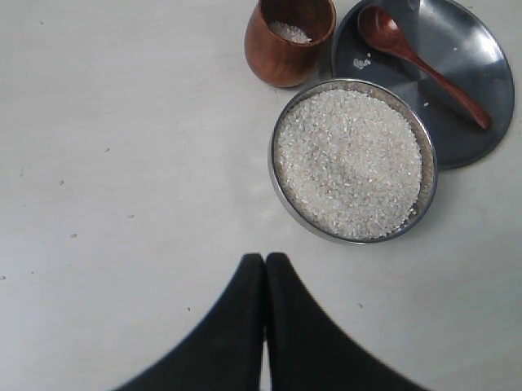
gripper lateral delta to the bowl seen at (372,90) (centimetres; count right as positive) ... 9.4
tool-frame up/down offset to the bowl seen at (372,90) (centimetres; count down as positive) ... -2.1
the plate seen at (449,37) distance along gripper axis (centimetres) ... 36.9
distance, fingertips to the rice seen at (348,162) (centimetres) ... 22.6
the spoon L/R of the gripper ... right
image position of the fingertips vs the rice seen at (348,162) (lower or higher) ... lower
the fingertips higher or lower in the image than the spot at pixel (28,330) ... higher
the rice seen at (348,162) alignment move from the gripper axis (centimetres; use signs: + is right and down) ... 7.1, 3.2
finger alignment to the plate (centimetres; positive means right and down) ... 20.5, -6.0
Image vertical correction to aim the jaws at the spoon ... up
